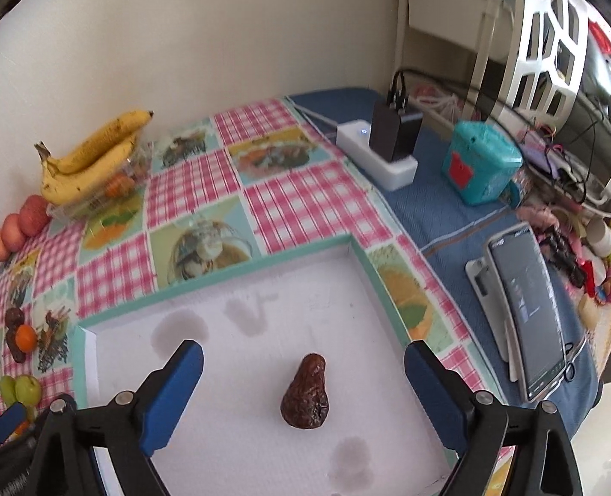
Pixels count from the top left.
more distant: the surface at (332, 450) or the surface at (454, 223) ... The surface at (454, 223).
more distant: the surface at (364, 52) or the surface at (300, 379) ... The surface at (364, 52).
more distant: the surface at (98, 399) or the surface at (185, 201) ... The surface at (185, 201).
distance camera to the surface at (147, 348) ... 0.198 m.
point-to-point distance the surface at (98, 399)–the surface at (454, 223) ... 0.425 m.
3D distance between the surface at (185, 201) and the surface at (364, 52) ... 0.468 m.
